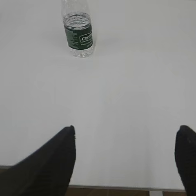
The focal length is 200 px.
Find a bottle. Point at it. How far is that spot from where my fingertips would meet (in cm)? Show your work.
Where the fingertips would meet: pixel (124, 132), depth ≈ 12.1 cm
Bottle: pixel (78, 30), depth ≈ 42.7 cm
Ahead = object depth − fingertip depth = 42.7 − 12.1 = 30.6 cm
Right of the fingertips ≈ -10.0 cm
Down from the fingertips ≈ -15.4 cm
Distance = √(ahead² + right² + down²) = √(30.6² + (-10.0)² + (-15.4)²) = 35.7 cm
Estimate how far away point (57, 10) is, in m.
0.610
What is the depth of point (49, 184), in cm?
8.3
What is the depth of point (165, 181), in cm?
31.4
